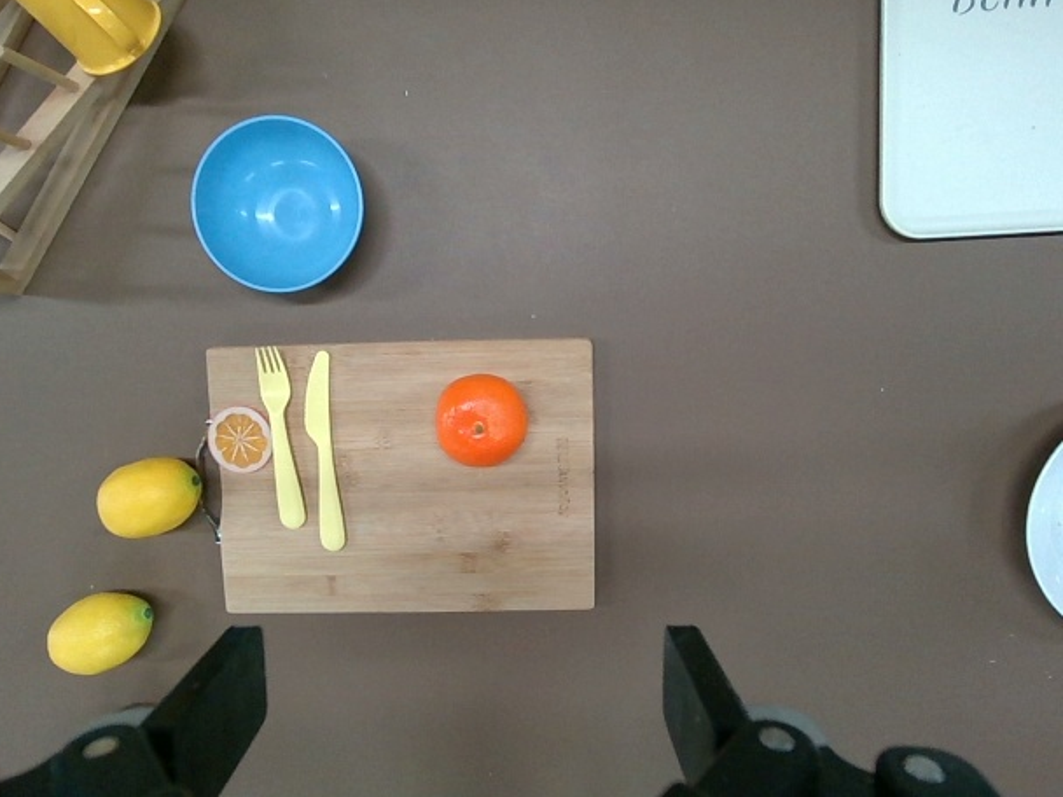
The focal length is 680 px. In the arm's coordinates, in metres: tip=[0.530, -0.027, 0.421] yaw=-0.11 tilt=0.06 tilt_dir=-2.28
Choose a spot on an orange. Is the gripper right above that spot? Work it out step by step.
Orange: pixel (481, 411)
Spot straight below the gripper: (513, 396)
Offset right in the image ≈ -0.025 m
Offset up in the image ≈ -0.009 m
Image right, in the arm's axes = (cos(yaw), sin(yaw)) = (cos(-0.11), sin(-0.11)) = (0.994, -0.110)
Image up, in the arm's axes = (-sin(yaw), cos(yaw)) = (0.110, 0.994)
Move = offset right × image right + offset up × image up = -0.025 × (0.994, -0.110) + (-0.009) × (0.110, 0.994) = (-0.026, -0.006) m
New position = tip + move = (0.530, -0.027) + (-0.026, -0.006) = (0.504, -0.033) m
Length of the move = √((-0.026)² + (-0.006)²) = 0.027 m
Lined up (within 0.02 m)? 0.027 ≥ 0.02, so no
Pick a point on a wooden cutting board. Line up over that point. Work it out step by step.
Wooden cutting board: pixel (446, 535)
Spot straight below the gripper: (513, 396)
Offset right in the image ≈ -0.062 m
Offset up in the image ≈ -0.128 m
Image right, in the arm's axes = (cos(yaw), sin(yaw)) = (cos(-0.11), sin(-0.11)) = (0.994, -0.110)
Image up, in the arm's axes = (-sin(yaw), cos(yaw)) = (0.110, 0.994)
Move = offset right × image right + offset up × image up = -0.062 × (0.994, -0.110) + (-0.128) × (0.110, 0.994) = (-0.076, -0.120) m
New position = tip + move = (0.530, -0.027) + (-0.076, -0.120) = (0.454, -0.147) m
Length of the move = √((-0.076)² + (-0.120)²) = 0.142 m
Lined up before moving (within 0.02 m)? 0.142 ≥ 0.02, so no
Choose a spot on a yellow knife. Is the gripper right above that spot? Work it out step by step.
Yellow knife: pixel (319, 413)
Spot straight below the gripper: (513, 396)
Offset right in the image ≈ -0.168 m
Offset up in the image ≈ -0.017 m
Image right, in the arm's axes = (cos(yaw), sin(yaw)) = (cos(-0.11), sin(-0.11)) = (0.994, -0.110)
Image up, in the arm's axes = (-sin(yaw), cos(yaw)) = (0.110, 0.994)
Move = offset right × image right + offset up × image up = -0.168 × (0.994, -0.110) + (-0.017) × (0.110, 0.994) = (-0.169, 0.002) m
New position = tip + move = (0.530, -0.027) + (-0.169, 0.002) = (0.361, -0.025) m
Length of the move = √((-0.169)² + 0.002²) = 0.169 m
Lined up (within 0.02 m)? 0.169 ≥ 0.02, so no
